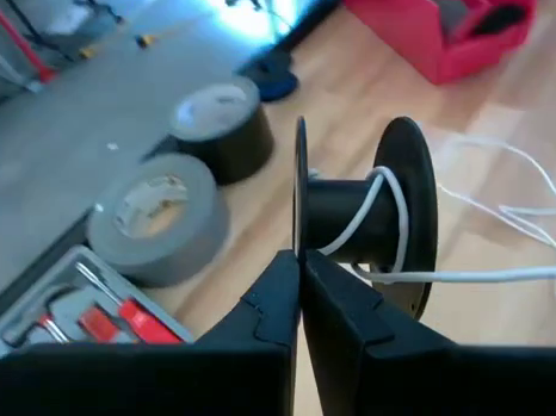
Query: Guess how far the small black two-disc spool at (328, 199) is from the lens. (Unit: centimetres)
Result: 12.8 centimetres or so.
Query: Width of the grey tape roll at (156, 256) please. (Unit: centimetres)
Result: Probably around 12.7 centimetres.
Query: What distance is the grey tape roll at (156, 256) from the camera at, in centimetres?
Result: Its depth is about 34.5 centimetres.
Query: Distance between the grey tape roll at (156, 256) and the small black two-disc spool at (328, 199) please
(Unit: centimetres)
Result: Best guess: 24.9 centimetres.
